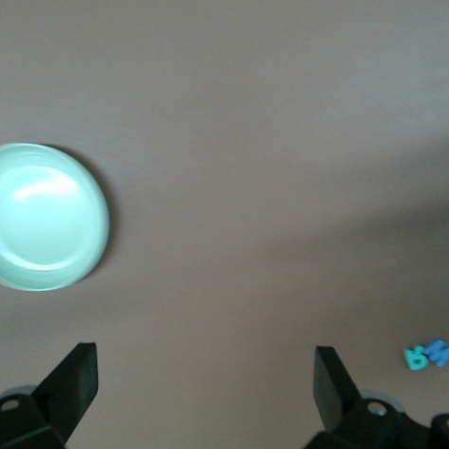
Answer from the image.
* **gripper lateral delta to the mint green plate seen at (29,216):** left 27cm
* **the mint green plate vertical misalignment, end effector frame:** up 4cm
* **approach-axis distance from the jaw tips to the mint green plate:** 35cm
